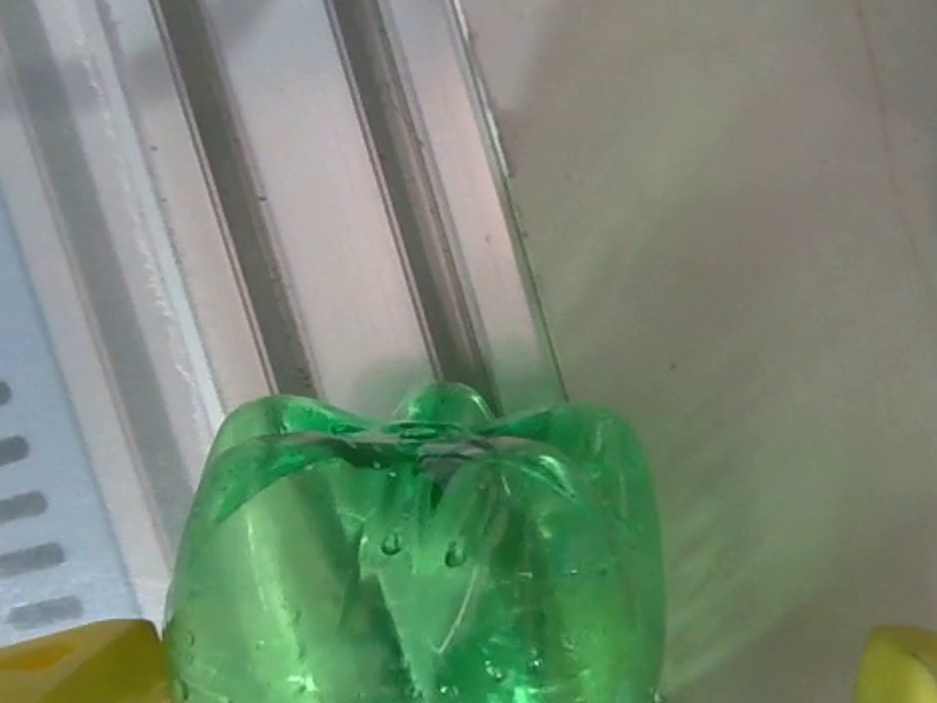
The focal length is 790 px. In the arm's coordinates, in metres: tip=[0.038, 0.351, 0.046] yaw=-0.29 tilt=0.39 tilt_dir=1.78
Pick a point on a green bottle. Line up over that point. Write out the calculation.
Green bottle: at (417, 601)
Going straight down, the gripper lands at: (512, 661)
Offset right in the picture ≈ -0.009 m
Offset up in the picture ≈ 0.010 m
Picture right, in the arm's axes = (cos(yaw), sin(yaw)) = (cos(-0.29), sin(-0.29)) = (0.958, -0.286)
Picture up, in the arm's axes = (-sin(yaw), cos(yaw)) = (0.286, 0.958)
Move = offset right · picture right + offset up · picture up = -0.009 · (0.958, -0.286) + 0.010 · (0.286, 0.958) = (-0.006, 0.012) m
Target = tip + move = (0.038, 0.351) + (-0.006, 0.012) = (0.032, 0.363) m
Distance to move = √((-0.006)² + 0.012²) = 0.013 m
Lined up before moving (within 0.02 m)? 0.013 < 0.02, so yes
